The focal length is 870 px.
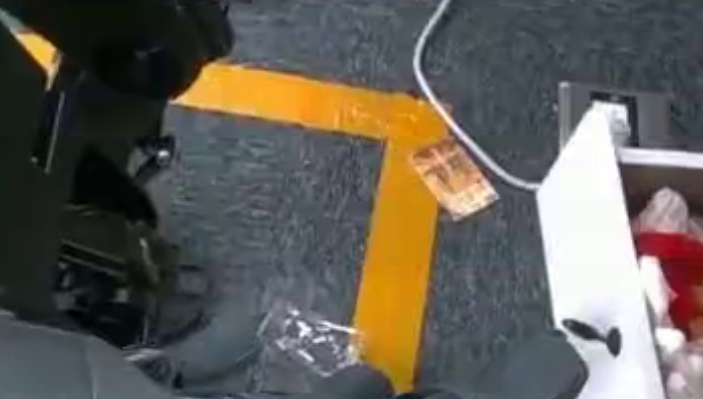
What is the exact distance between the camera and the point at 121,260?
339 mm

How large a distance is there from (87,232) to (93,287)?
23mm

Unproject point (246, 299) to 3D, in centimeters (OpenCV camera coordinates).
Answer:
(-9.6, 9.1, 79.8)

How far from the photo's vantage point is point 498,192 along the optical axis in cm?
91.4

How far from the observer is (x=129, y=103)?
0.472m

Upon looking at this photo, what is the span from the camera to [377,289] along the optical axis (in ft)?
2.715

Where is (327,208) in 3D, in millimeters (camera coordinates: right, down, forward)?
(-24, 9, 868)

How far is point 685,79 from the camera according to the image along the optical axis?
1.054 m

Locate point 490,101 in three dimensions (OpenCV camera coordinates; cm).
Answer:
(15.5, -10.9, 97.7)

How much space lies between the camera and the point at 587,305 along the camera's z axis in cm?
76.5

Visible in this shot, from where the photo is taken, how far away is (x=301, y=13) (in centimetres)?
100.5

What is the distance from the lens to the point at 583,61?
1.037 meters

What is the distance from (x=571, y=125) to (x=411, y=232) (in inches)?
9.52

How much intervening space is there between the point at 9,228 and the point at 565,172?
2.136 feet

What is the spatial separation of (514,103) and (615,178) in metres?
0.257

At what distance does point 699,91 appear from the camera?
41.21 inches

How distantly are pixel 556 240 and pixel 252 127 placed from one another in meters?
0.328
